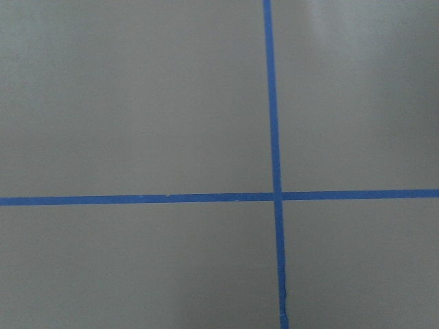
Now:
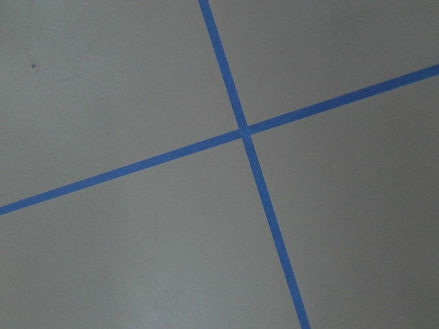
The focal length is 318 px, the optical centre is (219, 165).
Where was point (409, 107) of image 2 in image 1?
[107, 223]
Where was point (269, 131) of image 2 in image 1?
[0, 205]
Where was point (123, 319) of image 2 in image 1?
out of view
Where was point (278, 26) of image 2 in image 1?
[38, 127]
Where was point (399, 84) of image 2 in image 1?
[106, 203]
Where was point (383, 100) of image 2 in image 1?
[91, 211]
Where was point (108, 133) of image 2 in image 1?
out of view
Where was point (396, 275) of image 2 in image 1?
out of view
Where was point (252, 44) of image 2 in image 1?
[14, 133]
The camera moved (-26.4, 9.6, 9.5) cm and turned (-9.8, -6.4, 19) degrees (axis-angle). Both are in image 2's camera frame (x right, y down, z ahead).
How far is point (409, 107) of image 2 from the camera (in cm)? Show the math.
Same point in image 1: (107, 223)
Lens distortion: small
Corrected for the turn = (107, 223) rotated by (9.8, 6.4, -19) degrees = (162, 194)
Disparity in x = 162 - 409 = -247 px
Pixels from centre = 162 - 219 = -57 px
Depth = (focal length · move right - pixels from centre · move ahead) / disparity = (318 · (-26.4) - (-57) · 9.5) / (-247) = (-8395.2 - (-541.5)) / (-247) = -7853.7 / (-247) = 31.8 cm
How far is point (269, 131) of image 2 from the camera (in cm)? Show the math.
Same point in image 1: (0, 205)
Lens distortion: small
Corrected for the turn = (0, 205) rotated by (9.8, 6.4, -19) degrees = (66, 208)
Disparity in x = 66 - 269 = -203 px
Pixels from centre = 66 - 219 = -153 px
Depth = (focal length · move right - pixels from centre · move ahead) / disparity = (318 · (-26.4) - (-153) · 9.5) / (-203) = (-8395.2 - (-1453.5)) / (-203) = -6941.7 / (-203) = 34.2 cm
